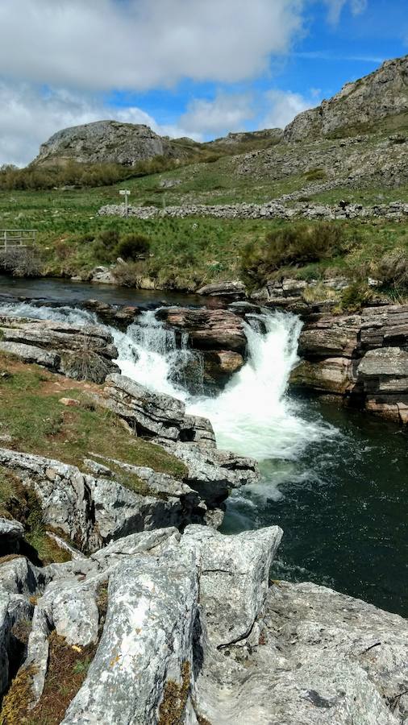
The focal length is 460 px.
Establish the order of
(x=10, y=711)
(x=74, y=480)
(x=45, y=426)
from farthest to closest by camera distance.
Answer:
(x=45, y=426)
(x=74, y=480)
(x=10, y=711)

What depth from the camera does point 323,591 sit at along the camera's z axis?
22.1 feet

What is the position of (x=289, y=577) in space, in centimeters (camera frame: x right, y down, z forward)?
(210, 526, 1118)

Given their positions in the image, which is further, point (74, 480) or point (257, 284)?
point (257, 284)

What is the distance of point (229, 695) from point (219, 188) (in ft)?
213

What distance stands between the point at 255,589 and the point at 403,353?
17.5 m

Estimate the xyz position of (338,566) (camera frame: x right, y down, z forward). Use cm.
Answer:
(350, 532, 1193)

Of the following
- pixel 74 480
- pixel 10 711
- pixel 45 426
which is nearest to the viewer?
pixel 10 711

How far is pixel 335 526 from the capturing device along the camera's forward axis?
1351 cm

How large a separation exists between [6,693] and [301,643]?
318cm

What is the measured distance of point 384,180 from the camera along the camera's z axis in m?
47.8

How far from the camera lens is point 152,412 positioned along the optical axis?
12.9 m

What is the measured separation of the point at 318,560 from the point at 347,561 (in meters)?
0.77

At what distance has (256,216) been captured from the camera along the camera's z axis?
43281 mm

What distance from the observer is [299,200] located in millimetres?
47500

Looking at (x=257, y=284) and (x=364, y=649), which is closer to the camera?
(x=364, y=649)

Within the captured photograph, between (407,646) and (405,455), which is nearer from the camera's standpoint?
(407,646)

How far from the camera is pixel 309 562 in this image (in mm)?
11961

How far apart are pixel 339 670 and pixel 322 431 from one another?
15.3 metres

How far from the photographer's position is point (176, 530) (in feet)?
22.4

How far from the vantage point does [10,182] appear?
78.4 metres

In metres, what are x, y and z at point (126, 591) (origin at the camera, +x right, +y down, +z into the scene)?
(-0.75, 2.20, 4.39)

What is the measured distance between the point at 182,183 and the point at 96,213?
77.3 ft
